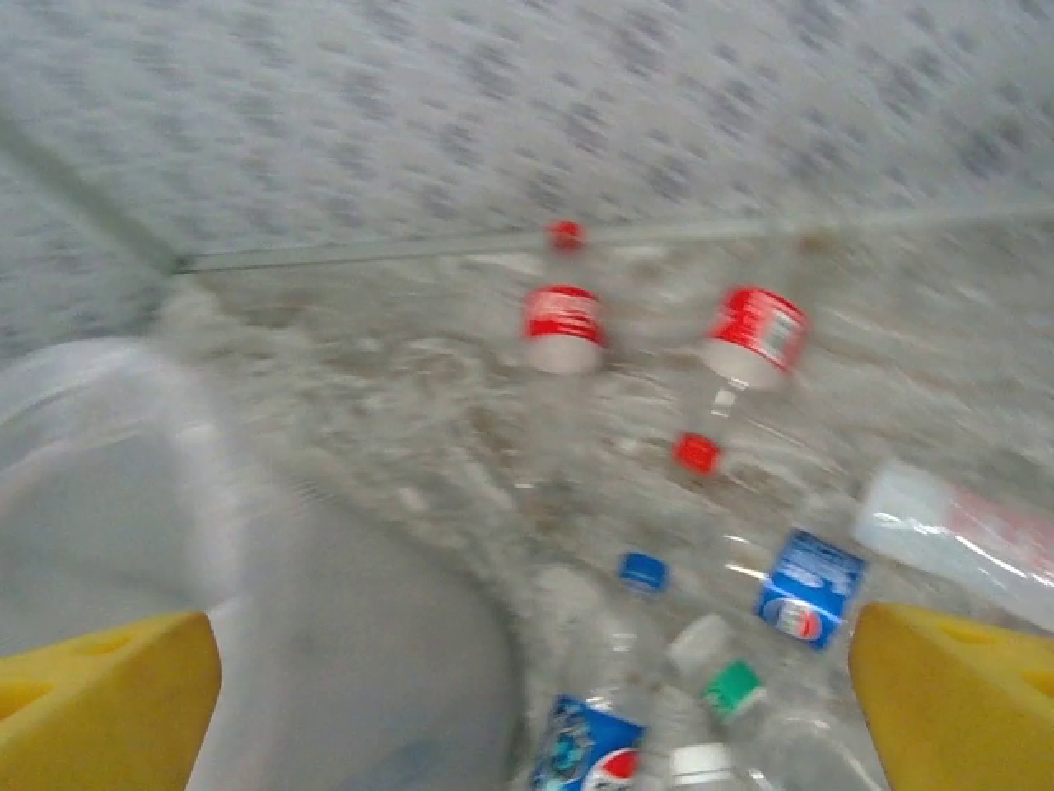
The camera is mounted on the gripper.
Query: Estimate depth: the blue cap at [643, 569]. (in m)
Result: 0.407 m.
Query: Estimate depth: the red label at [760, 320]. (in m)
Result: 0.432 m.
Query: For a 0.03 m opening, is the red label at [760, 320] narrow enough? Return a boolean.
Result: False
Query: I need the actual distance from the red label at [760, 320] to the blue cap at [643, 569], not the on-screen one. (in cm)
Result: 18.2 cm.
